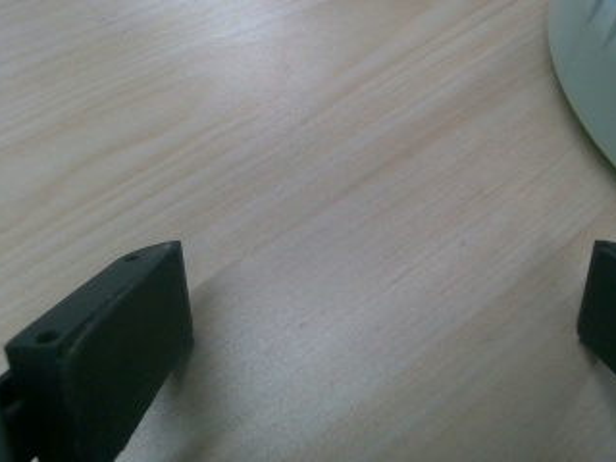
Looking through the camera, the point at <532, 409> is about 9.3 centimeters away.
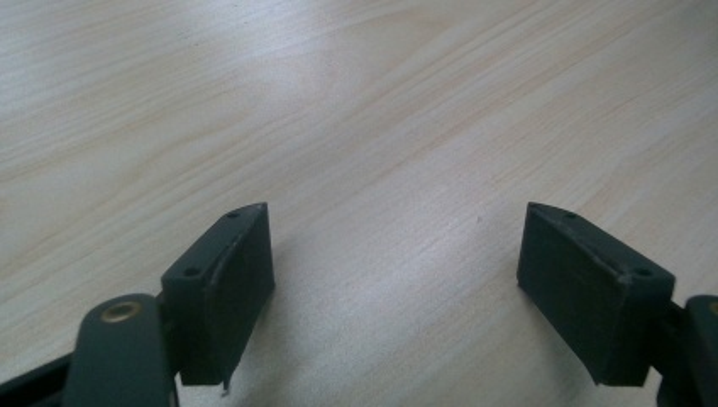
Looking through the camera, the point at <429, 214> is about 12.1 centimeters away.
